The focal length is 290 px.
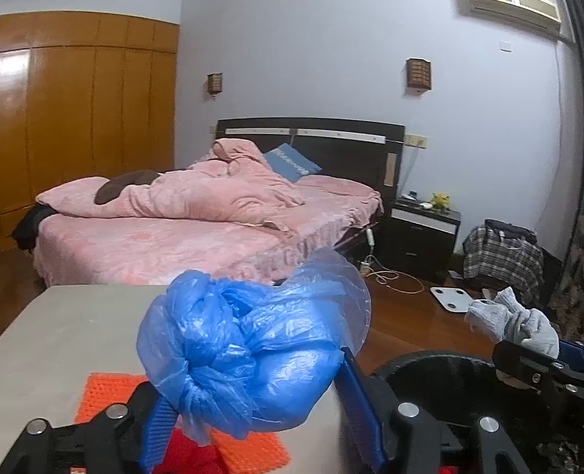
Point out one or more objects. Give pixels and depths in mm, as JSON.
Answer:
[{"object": "grey table", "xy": [71, 334], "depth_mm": 364}, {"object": "knotted blue plastic bag", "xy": [248, 353], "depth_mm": 88}]

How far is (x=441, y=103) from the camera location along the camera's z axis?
6.128ft

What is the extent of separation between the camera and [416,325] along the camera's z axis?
4.457ft

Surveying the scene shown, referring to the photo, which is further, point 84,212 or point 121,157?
point 121,157

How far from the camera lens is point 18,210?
1.93 metres

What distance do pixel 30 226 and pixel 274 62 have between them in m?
2.48

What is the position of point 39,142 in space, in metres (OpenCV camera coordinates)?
(-2.425, -1.065, 1.990)

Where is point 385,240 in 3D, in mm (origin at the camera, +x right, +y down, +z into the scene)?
(656, 9, 1987)

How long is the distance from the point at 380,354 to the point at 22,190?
10.728 ft

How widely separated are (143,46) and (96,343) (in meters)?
3.71

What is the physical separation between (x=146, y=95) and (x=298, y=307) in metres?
3.77

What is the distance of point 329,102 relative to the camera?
2345 millimetres

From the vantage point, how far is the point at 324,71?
2.29 metres

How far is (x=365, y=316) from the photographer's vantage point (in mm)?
120

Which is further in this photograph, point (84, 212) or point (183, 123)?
point (183, 123)

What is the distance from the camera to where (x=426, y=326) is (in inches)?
53.49

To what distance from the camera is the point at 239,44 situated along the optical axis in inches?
104.10

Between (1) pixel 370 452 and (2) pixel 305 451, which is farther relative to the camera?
(2) pixel 305 451
